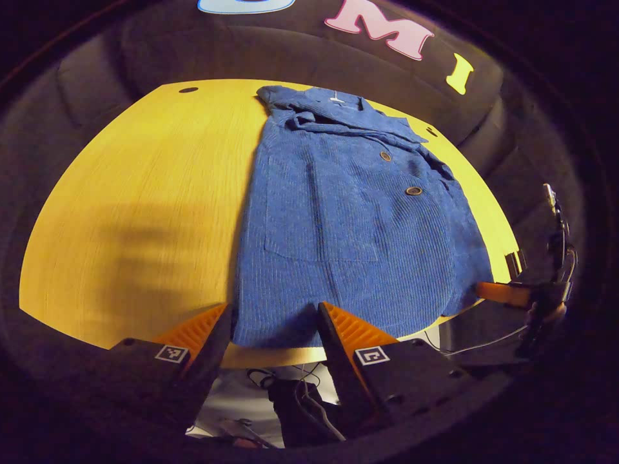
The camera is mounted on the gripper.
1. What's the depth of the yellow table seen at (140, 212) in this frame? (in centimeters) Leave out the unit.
14.8
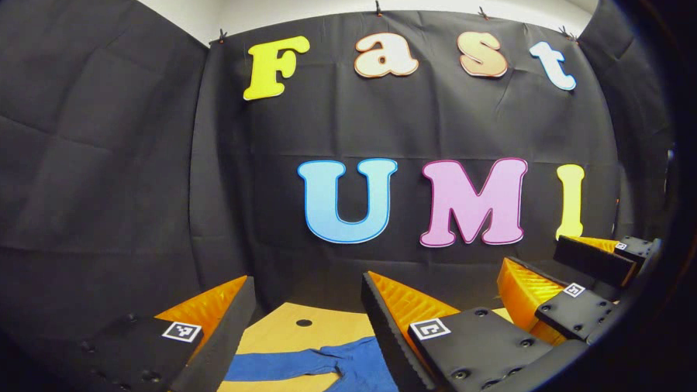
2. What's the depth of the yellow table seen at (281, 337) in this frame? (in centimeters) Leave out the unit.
66.0
